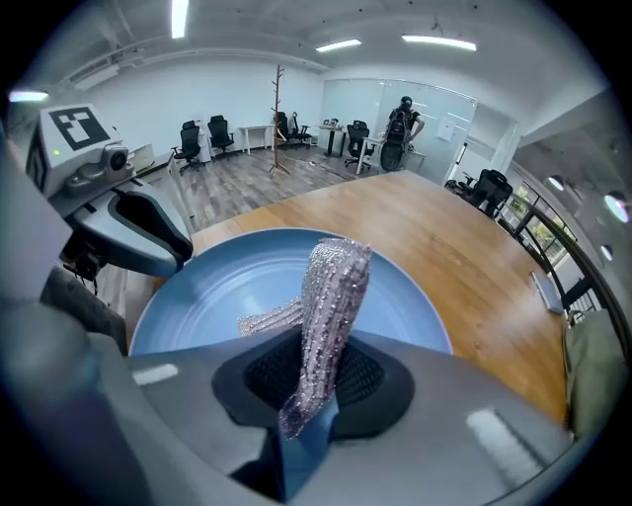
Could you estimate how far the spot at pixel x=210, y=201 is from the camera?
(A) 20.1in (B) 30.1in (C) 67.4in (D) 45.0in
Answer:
C
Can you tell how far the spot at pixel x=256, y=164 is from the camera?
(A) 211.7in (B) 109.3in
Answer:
B
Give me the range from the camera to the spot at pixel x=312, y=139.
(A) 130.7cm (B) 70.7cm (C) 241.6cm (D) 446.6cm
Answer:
D
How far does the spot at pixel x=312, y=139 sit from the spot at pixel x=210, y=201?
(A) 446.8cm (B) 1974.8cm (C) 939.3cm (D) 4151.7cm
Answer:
A
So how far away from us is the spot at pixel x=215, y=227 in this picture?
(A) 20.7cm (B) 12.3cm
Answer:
A
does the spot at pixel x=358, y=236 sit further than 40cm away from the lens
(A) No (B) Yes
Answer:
A
